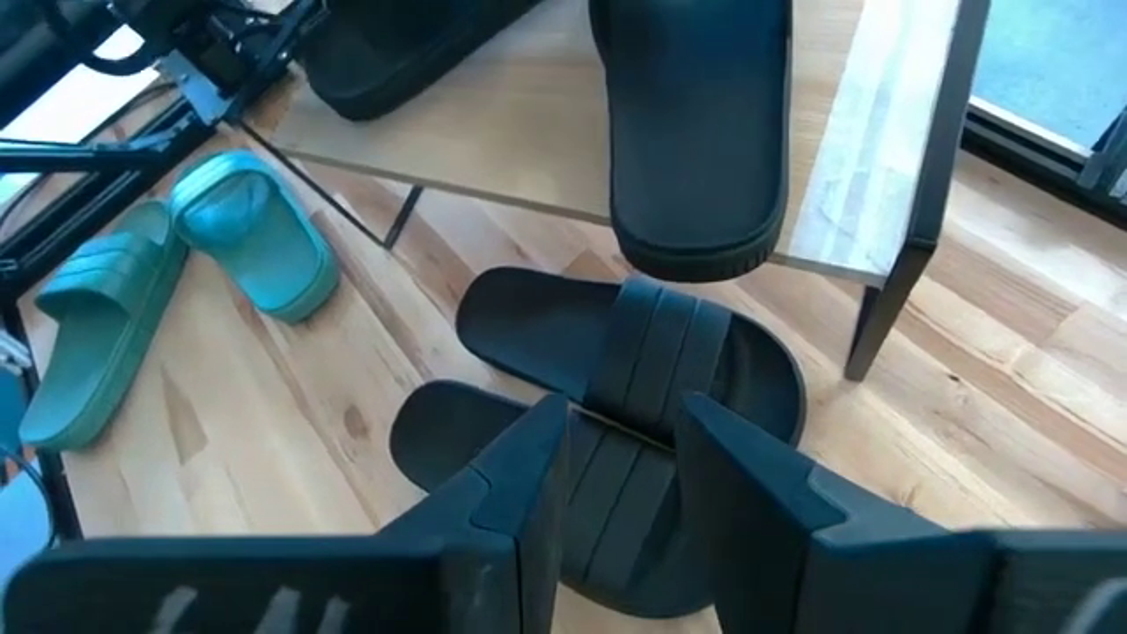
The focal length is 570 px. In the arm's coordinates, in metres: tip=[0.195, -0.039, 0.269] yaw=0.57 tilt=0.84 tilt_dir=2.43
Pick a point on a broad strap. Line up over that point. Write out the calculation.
Broad strap: pixel (666, 328)
Going straight down, the gripper lands at: (727, 532)
Gap right in the image ≈ -0.021 m
Gap up in the image ≈ 0.116 m
Image right, in the arm's axes = (cos(yaw), sin(yaw)) = (cos(0.57), sin(0.57)) = (0.842, 0.540)
Image up, in the arm's axes = (-sin(yaw), cos(yaw)) = (-0.540, 0.842)
Move = gap right · image right + gap up · image up = -0.021 · (0.842, 0.540) + 0.116 · (-0.540, 0.842) = (-0.080, 0.086) m
New position = tip + move = (0.195, -0.039) + (-0.080, 0.086) = (0.115, 0.047) m
Length of the move = √((-0.080)² + 0.086²) = 0.117 m
Lined up to begin with (within 0.02 m)? 0.117 ≥ 0.02, so no
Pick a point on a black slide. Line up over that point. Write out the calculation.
Black slide: pixel (694, 53)
Going straight down, the gripper lands at: (727, 532)
Gap right in the image ≈ 0.019 m, ignoring height (the point only appears left of the landing spot because of the viewpoint)
Gap up in the image ≈ 0.202 m
Image right, in the arm's axes = (cos(yaw), sin(yaw)) = (cos(0.57), sin(0.57)) = (0.842, 0.540)
Image up, in the arm's axes = (-sin(yaw), cos(yaw)) = (-0.540, 0.842)
Move = gap right · image right + gap up · image up = 0.019 · (0.842, 0.540) + 0.202 · (-0.540, 0.842) = (-0.093, 0.180) m
New position = tip + move = (0.195, -0.039) + (-0.093, 0.180) = (0.102, 0.141) m
Length of the move = √((-0.093)² + 0.180²) = 0.203 m
Lined up to begin with (within 0.02 m)? 0.203 ≥ 0.02, so no
